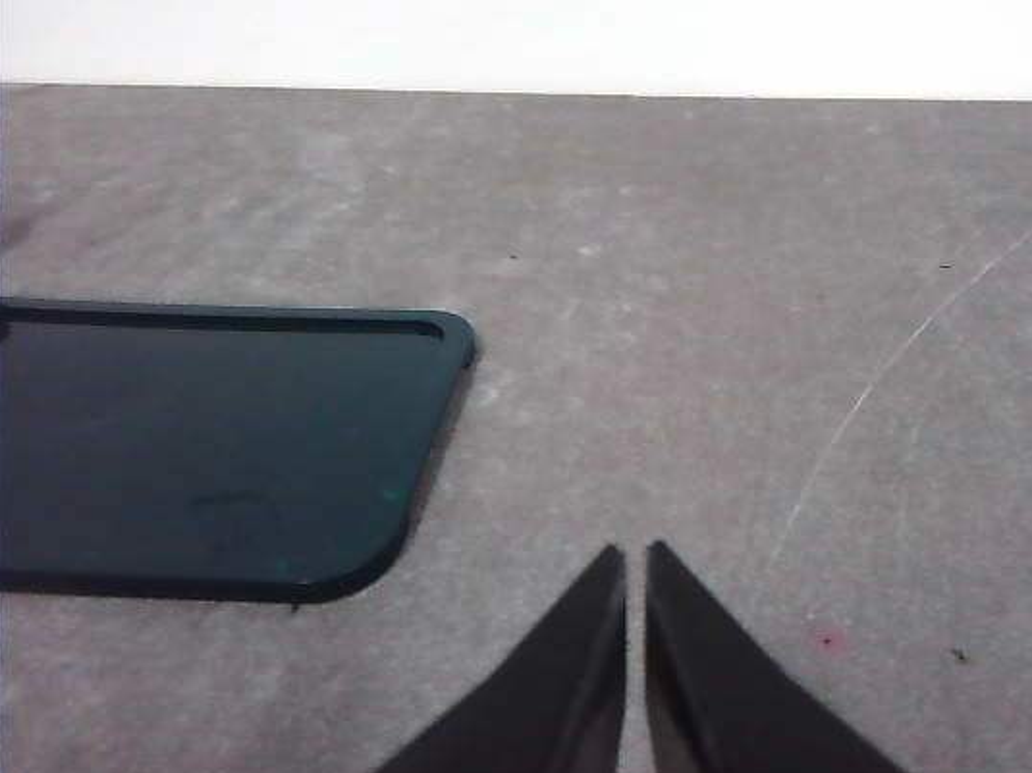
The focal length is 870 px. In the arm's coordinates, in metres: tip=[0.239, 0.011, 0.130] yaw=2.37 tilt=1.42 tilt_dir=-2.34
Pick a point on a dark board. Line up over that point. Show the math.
Dark board: pixel (209, 453)
Spot straight below the gripper: below the image
Error right in the image: about -0.158 m
Error up in the image: about 0.168 m
Image right, in the arm's axes = (cos(yaw), sin(yaw)) = (cos(2.37), sin(2.37)) = (-0.717, 0.697)
Image up, in the arm's axes = (-sin(yaw), cos(yaw)) = (-0.697, -0.717)
Move = error right * image right + error up * image up = -0.158 * (-0.717, 0.697) + 0.168 * (-0.697, -0.717) = (-0.004, -0.231) m
New position = tip + move = (0.239, 0.011) + (-0.004, -0.231) = (0.235, -0.220) m
Distance to move = sqrt((-0.004)^2 + (-0.231)^2) = 0.231 m
Already lined up (within 0.02 m)? 0.231 >= 0.02, so no
